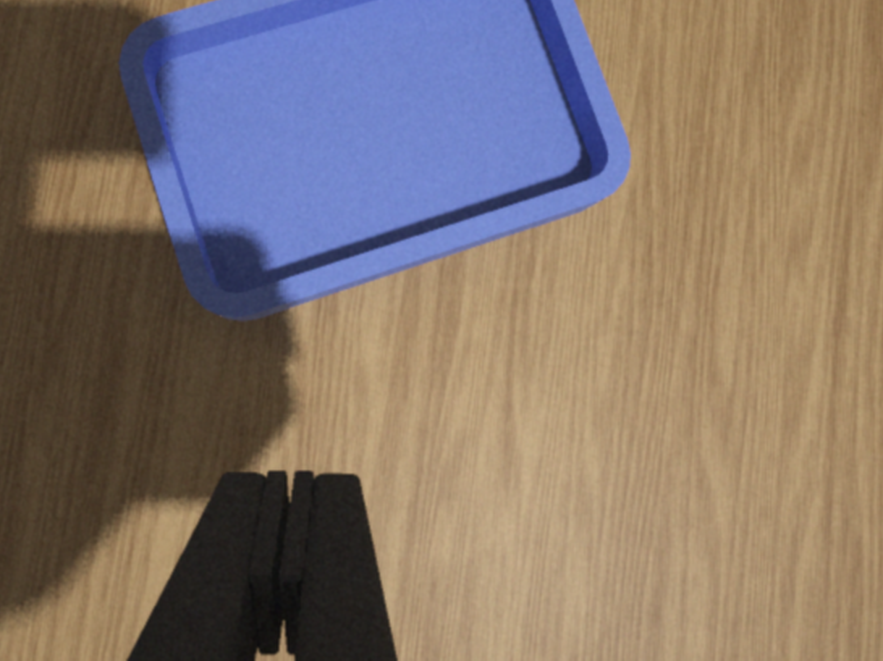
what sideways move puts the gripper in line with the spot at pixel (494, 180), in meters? 0.049 meters right
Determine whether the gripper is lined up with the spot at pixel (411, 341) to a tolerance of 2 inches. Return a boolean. False
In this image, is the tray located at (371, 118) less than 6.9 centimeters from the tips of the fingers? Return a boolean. False
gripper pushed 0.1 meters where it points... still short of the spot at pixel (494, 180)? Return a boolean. True
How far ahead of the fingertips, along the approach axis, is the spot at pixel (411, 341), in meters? 0.127 meters
